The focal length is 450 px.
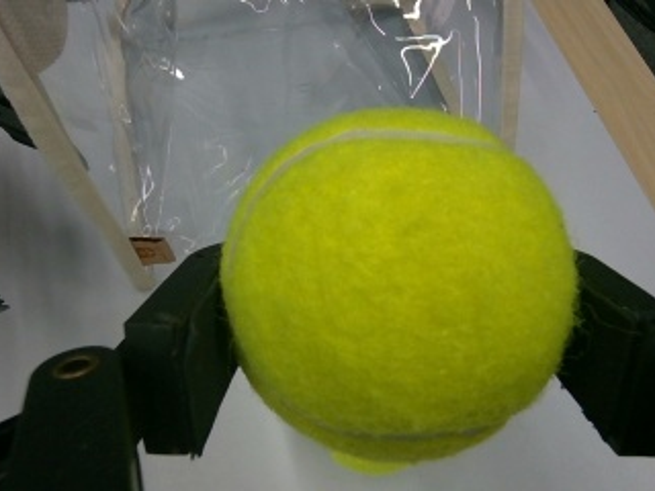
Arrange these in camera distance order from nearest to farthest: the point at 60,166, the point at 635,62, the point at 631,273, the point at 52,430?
1. the point at 52,430
2. the point at 60,166
3. the point at 631,273
4. the point at 635,62

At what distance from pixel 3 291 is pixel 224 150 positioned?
0.534 ft

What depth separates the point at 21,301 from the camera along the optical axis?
0.278 m

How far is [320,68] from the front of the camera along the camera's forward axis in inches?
13.89

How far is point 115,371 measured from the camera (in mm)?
63

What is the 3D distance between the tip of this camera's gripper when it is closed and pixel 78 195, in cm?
14.5

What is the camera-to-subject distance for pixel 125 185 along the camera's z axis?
0.308m

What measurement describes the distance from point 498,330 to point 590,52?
1.464 ft

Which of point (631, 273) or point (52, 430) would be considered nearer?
point (52, 430)

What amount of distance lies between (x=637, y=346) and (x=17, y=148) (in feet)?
1.211

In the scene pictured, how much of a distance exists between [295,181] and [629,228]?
334 millimetres

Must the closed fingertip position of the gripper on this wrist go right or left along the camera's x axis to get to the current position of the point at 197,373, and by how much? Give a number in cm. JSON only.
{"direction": "left", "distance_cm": 3.5}

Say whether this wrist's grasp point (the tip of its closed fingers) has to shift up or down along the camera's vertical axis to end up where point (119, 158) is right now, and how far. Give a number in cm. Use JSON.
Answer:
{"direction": "up", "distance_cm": 6.7}

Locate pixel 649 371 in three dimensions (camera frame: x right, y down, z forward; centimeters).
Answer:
(5.0, 2.0, 6.6)

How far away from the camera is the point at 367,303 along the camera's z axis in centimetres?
6.2

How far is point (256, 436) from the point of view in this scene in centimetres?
25.7

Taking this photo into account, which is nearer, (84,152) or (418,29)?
(84,152)

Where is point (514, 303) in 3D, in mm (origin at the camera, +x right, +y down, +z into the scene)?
(27, 9, 64)

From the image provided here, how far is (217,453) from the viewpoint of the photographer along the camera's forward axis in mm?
253

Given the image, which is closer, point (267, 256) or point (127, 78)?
point (267, 256)

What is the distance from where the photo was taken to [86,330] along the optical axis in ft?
0.899

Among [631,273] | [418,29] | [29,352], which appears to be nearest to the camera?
[29,352]

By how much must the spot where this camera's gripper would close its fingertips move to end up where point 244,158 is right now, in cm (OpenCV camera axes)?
(-7.3, -6.8, 20.9)

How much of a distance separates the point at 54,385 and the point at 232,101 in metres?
0.306

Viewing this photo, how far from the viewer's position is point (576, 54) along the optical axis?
1.305ft

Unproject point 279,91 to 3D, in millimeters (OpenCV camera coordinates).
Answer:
(-36, -119, 343)

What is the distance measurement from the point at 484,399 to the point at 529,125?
0.332 meters
